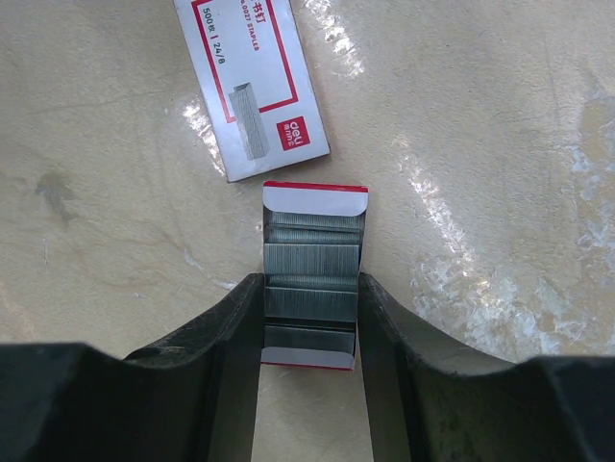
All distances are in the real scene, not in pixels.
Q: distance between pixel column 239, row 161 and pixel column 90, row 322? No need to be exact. roughly 10 centimeters
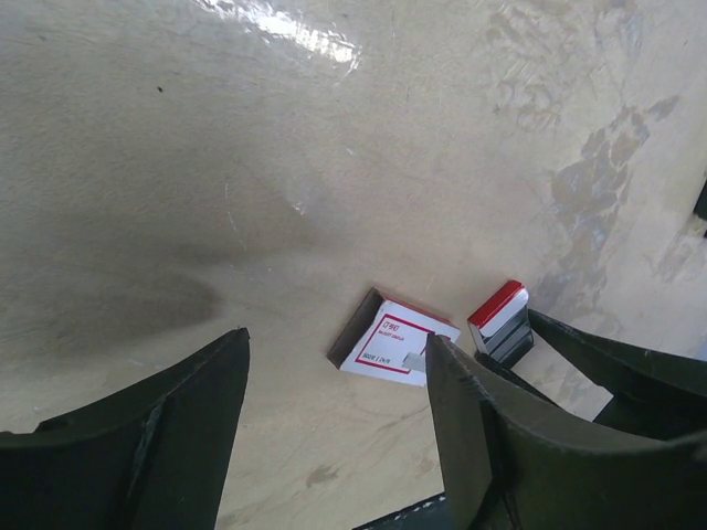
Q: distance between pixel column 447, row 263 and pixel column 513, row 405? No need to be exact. roughly 14 centimeters
